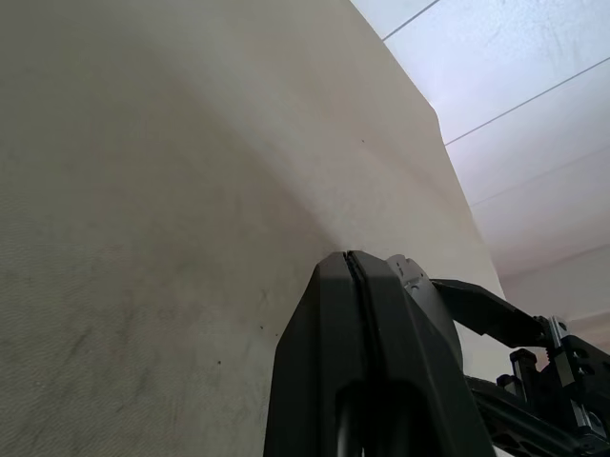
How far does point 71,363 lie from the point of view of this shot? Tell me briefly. I'd say 9.7 centimetres.
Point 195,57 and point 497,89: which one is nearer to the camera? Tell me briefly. Looks like point 195,57.
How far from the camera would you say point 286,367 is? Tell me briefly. The depth is 6.3 centimetres.
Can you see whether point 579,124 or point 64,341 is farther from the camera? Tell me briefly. The more distant is point 579,124.
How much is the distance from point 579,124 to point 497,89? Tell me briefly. It's about 28.2 centimetres.
